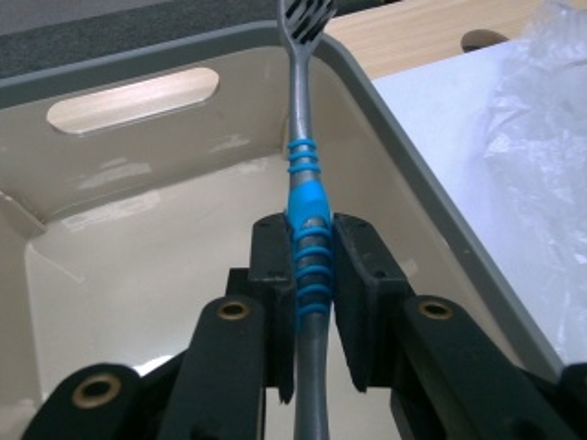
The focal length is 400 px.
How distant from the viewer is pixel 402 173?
164mm

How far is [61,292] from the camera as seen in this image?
20.4 cm

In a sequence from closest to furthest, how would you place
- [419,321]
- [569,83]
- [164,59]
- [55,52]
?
[419,321]
[164,59]
[569,83]
[55,52]

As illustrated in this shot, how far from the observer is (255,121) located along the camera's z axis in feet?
0.75

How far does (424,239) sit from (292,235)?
0.08 metres

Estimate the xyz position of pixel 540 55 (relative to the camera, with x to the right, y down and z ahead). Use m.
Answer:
(0.169, -0.113, 0.279)

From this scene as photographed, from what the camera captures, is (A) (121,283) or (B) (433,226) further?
(A) (121,283)

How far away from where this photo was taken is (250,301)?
0.235ft

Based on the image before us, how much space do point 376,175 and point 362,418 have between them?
0.12 meters

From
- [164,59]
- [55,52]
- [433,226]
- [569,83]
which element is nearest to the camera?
[433,226]

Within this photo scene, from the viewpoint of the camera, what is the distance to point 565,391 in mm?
56

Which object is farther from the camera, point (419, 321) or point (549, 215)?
point (549, 215)

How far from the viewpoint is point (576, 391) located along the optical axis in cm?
5.5

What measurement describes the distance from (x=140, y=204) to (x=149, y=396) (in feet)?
0.62

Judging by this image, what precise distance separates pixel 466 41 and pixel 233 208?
0.871 ft

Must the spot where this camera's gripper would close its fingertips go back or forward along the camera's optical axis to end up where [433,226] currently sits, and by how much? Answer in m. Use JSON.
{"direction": "forward", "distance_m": 0.042}

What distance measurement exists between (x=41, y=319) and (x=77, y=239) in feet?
0.15

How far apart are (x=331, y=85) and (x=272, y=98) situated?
0.04m

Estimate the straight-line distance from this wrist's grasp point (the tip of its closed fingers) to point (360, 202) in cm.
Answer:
9.6

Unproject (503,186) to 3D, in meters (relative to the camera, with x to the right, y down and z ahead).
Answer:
(0.126, -0.021, 0.245)

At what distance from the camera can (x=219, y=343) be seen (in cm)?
6.1

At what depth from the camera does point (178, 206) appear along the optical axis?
23.2 cm

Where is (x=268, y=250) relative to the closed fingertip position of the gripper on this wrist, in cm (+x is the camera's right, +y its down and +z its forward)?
(-1.1, 0.0, -2.3)

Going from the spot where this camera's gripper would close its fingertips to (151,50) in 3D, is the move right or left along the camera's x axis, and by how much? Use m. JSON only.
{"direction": "left", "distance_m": 0.068}

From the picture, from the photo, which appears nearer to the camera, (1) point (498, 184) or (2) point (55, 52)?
(1) point (498, 184)

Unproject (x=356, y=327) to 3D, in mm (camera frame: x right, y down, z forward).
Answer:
(12, 21, 79)

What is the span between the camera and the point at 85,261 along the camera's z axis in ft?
0.70
